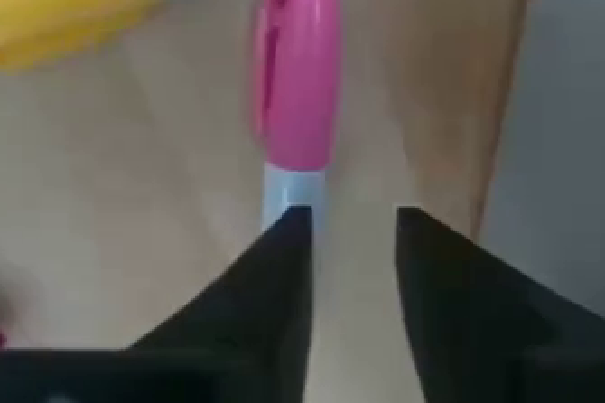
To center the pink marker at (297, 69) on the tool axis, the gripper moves 1 centimetre left and 3 centimetres up.
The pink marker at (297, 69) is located 3 centimetres from the end effector's fingertips.
